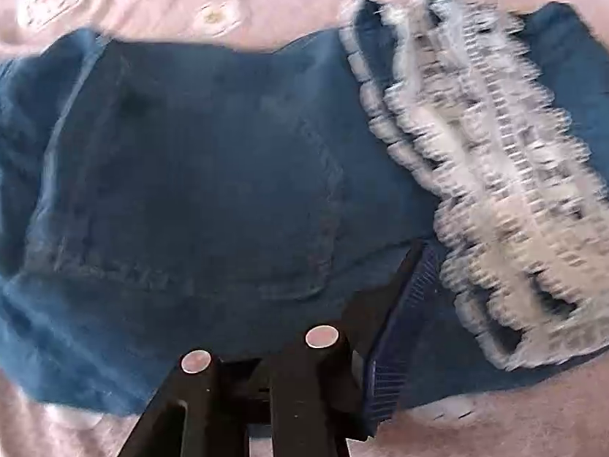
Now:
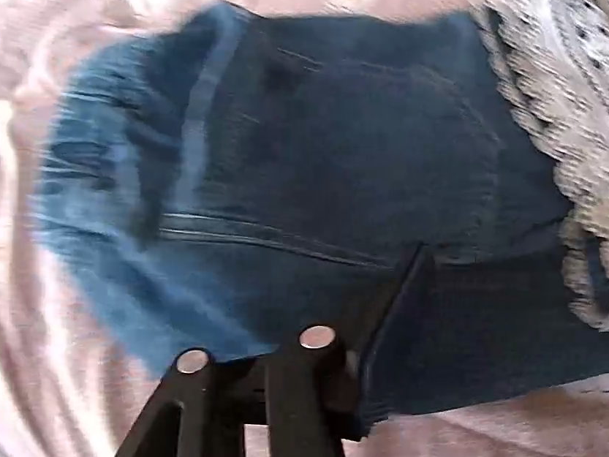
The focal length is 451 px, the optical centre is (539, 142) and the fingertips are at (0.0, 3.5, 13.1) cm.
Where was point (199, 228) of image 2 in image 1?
[51, 257]
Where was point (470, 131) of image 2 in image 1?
[315, 159]
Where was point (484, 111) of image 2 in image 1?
[330, 138]
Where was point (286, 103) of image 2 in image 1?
[140, 131]
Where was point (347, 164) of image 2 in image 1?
[196, 193]
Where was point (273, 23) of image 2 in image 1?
[132, 47]
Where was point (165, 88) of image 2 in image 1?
[33, 112]
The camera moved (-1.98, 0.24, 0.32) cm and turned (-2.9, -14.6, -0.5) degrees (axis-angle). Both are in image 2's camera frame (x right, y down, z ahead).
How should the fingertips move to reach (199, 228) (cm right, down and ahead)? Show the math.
Same point in image 1: (51, 257)
Lens distortion: too large to triangulate
Depth ≈ 9.8 cm
Right of the camera ≈ -9.5 cm
Down from the camera ≈ 2.4 cm
Offset = (right, down, depth) - fingertips = (-9.5, 2.4, 9.8) - (0.0, 3.5, 13.1) = (-9.5, -1.1, -3.3) cm
Between the fingers? no
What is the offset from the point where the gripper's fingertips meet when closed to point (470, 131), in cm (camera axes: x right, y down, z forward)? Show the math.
Same point in image 1: (315, 159)
Lens distortion: too large to triangulate
Depth ≈ 16.8 cm
Right of the camera = (x - centre x) · depth / focal length = (470 - 539) · 16.8 / 451 = -2.6 cm
Down from the camera = (y - centre y) · depth / focal length = (131 - 142) · 16.8 / 451 = -0.4 cm
Offset = (right, down, depth) - fingertips = (-2.6, -0.4, 16.8) - (0.0, 3.5, 13.1) = (-2.6, -3.9, 3.7) cm
Between the fingers? no
